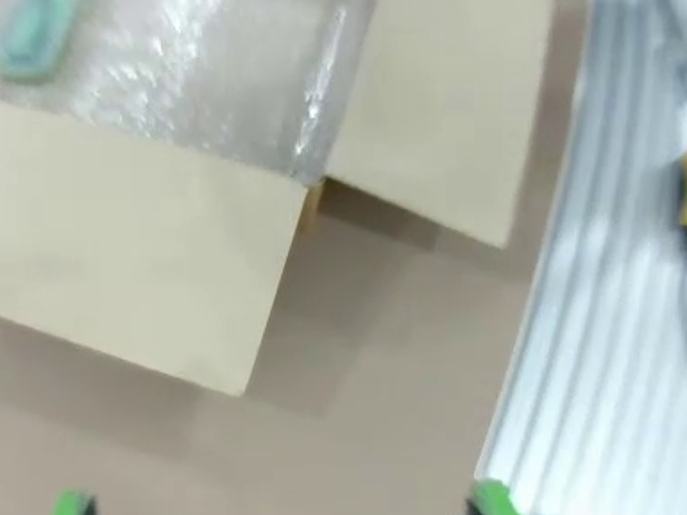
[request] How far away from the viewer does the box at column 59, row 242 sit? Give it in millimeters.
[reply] 359mm
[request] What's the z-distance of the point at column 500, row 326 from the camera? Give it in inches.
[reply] 18in
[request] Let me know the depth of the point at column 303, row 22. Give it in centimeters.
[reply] 49cm
